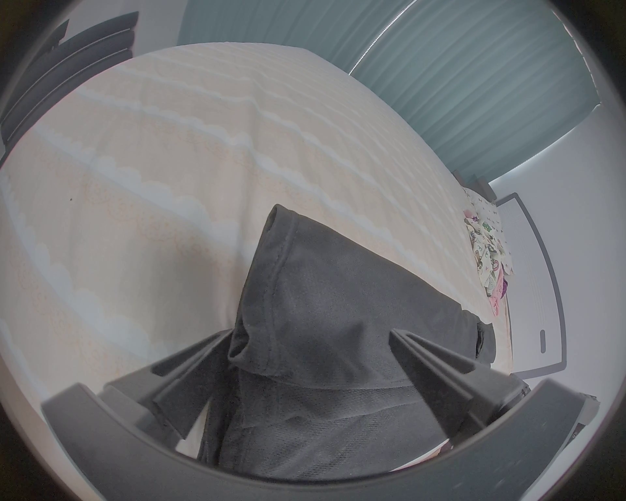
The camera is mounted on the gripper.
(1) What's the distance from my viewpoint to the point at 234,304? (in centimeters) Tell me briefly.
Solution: Depth: 8.4 centimetres.
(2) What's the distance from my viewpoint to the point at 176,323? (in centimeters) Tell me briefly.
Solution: Depth: 6.6 centimetres.
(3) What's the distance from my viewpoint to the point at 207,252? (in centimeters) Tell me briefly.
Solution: Depth: 8.6 centimetres.
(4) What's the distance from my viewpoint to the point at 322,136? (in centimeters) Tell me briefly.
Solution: Depth: 19.1 centimetres.
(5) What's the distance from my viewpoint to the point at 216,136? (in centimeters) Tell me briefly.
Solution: Depth: 11.4 centimetres.
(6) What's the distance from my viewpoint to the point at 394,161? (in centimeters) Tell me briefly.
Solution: Depth: 29.4 centimetres.
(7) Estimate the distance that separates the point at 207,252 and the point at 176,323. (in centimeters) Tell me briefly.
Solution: Looks like 4.1 centimetres.
